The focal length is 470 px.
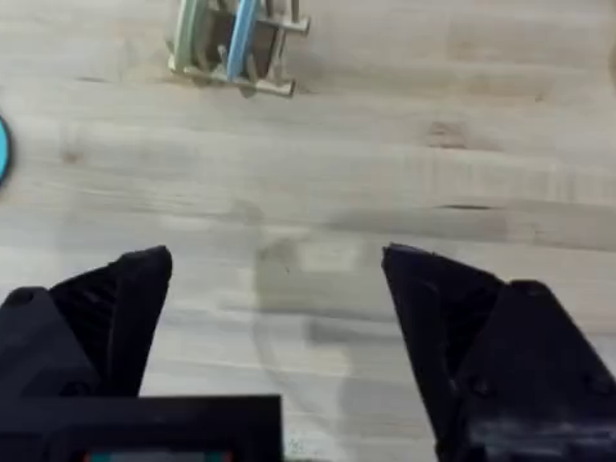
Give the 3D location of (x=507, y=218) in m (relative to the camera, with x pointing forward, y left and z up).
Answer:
(0.481, -0.197, 0.012)

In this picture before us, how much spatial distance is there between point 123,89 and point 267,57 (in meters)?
0.153

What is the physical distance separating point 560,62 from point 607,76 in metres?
0.048

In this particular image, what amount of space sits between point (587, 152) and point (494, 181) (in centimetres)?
9.5

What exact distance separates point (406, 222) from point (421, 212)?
0.018 metres

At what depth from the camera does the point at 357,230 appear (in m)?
0.477

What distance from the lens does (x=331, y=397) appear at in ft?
1.547

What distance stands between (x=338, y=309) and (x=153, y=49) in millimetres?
329

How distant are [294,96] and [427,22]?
0.155 meters

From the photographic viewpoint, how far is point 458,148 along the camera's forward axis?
482 mm

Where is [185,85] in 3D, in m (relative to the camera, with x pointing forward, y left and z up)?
(0.476, 0.127, 0.151)

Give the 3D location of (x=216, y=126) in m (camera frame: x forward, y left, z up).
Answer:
(0.475, 0.095, 0.108)

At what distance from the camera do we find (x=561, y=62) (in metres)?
0.488

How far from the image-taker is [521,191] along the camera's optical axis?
0.482 metres

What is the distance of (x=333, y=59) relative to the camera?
1.578ft

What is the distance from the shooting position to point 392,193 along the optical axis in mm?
479

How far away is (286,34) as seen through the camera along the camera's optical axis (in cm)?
47.8

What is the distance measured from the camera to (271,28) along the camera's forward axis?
472 millimetres
